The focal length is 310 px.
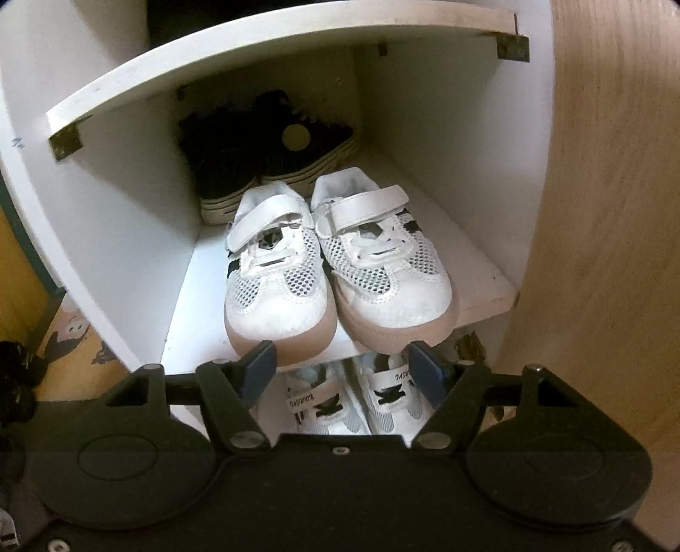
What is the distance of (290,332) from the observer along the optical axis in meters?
0.151

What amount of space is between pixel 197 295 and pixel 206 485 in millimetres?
199

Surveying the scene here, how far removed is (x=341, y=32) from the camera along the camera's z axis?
0.130 m

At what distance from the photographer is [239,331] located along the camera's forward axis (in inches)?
6.07

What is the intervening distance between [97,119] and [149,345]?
147 mm

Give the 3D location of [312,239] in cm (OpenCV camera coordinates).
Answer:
(-1.5, -2.6, 18.4)

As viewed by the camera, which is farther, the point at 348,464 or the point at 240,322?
the point at 240,322

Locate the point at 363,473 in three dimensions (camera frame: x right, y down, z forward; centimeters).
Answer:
(0.4, 3.3, 4.9)

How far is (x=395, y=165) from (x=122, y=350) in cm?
35.9

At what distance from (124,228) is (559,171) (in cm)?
26.6

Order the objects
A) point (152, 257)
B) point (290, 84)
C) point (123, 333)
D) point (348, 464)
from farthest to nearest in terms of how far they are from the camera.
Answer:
point (290, 84)
point (152, 257)
point (123, 333)
point (348, 464)

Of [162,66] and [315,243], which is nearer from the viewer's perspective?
[162,66]

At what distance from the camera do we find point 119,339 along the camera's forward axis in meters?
0.140

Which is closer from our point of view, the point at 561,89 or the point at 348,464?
the point at 348,464

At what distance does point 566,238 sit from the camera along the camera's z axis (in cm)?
15.5

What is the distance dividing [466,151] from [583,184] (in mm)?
122

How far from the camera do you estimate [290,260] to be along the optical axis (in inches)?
6.70

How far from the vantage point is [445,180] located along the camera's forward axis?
0.280 m

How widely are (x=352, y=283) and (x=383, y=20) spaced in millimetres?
142

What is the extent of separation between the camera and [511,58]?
0.139 meters

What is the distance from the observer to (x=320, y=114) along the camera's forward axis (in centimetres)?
48.0

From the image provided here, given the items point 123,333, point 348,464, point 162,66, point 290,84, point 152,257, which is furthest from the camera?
point 290,84

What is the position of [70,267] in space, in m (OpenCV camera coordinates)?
(-0.127, -0.008, 0.110)
